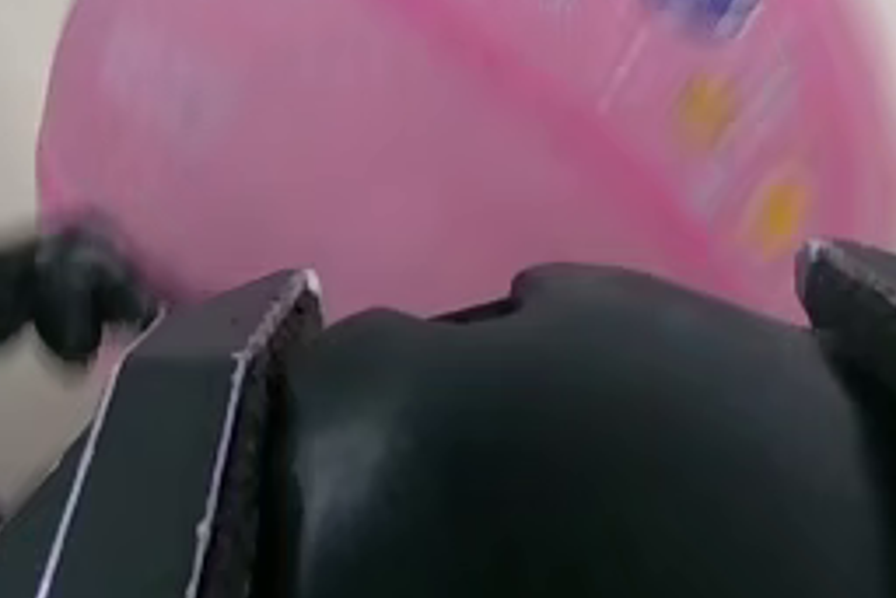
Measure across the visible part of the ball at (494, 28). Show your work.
Actual span ≈ 15.6 cm
Opposite edges: (69, 25), (874, 31)
Apparent span = √((874 - 69)² + (31 - 25)²) = 805 px
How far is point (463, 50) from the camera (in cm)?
22.2
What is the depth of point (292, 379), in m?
0.08
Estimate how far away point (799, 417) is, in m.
0.07
